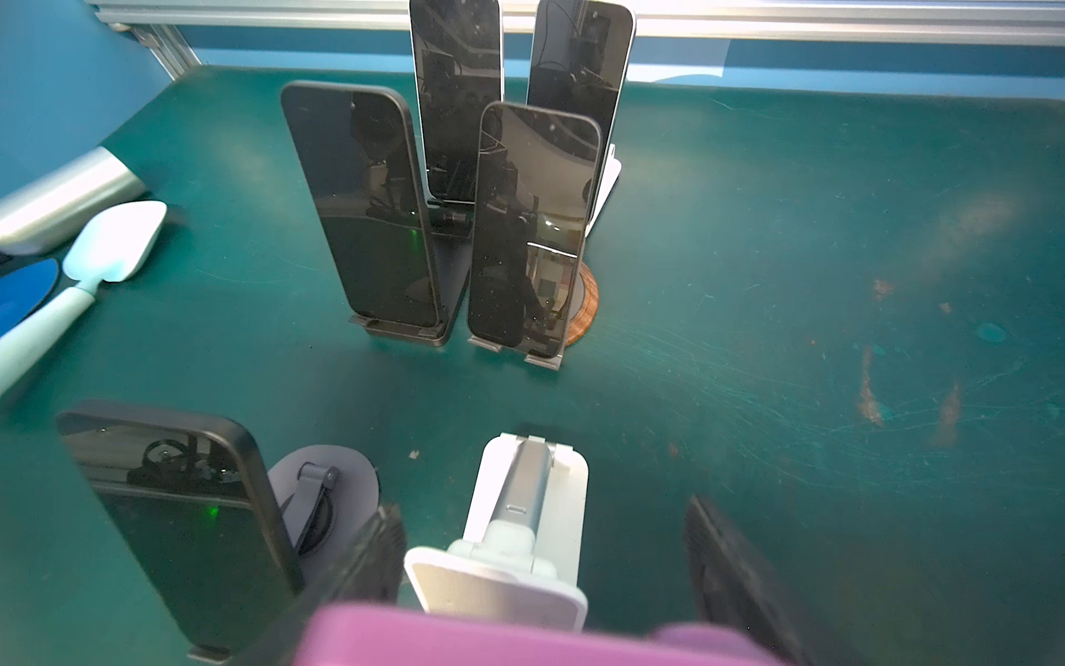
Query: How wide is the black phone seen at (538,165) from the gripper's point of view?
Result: 7.0 cm
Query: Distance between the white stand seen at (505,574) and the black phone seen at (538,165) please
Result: 18.7 cm
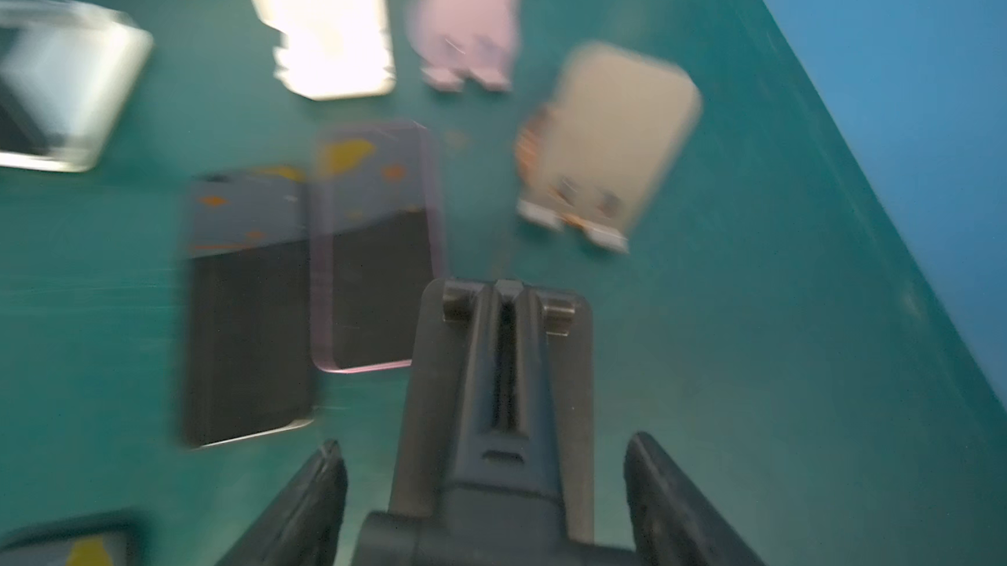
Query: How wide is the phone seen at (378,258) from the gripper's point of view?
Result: 7.9 cm
